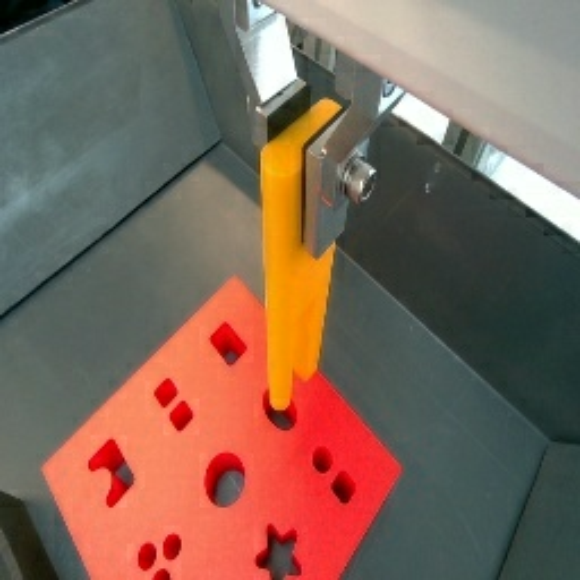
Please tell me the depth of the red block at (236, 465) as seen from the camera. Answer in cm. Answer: The depth is 34.3 cm.
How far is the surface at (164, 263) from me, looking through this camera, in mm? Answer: Depth: 471 mm.
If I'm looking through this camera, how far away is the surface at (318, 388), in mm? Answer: The surface at (318, 388) sits about 349 mm away.
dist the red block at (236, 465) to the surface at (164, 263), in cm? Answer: roughly 23.1 cm
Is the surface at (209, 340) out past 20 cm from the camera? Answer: Yes
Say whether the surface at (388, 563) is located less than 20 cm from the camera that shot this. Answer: No
